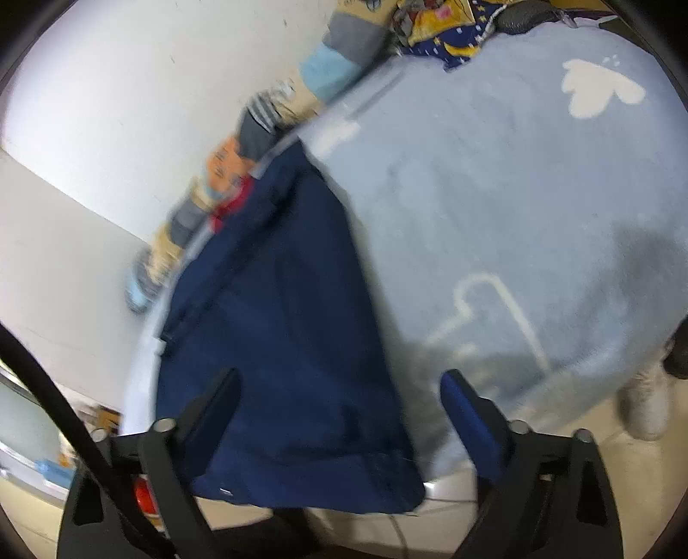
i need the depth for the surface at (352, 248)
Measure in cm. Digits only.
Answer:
21.4
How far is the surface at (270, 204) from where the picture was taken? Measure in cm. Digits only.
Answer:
35.9
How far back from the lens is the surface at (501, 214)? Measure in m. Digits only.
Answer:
0.149
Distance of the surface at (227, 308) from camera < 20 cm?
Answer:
No.
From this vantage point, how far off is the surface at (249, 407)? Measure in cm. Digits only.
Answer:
22.9
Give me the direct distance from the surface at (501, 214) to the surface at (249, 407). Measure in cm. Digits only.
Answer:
26.7
